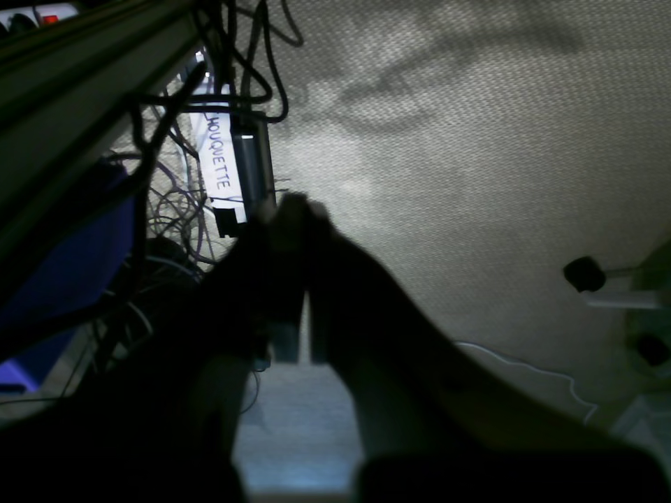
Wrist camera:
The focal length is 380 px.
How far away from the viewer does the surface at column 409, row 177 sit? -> About 72.4 cm.
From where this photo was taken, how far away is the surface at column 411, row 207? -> About 75.9 cm.
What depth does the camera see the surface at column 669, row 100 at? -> About 66.3 cm.
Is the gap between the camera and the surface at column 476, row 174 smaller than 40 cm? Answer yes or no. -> No.
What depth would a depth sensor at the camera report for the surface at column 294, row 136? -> About 66.4 cm.
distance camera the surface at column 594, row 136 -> About 69.1 cm.
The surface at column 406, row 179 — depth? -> About 72.7 cm.
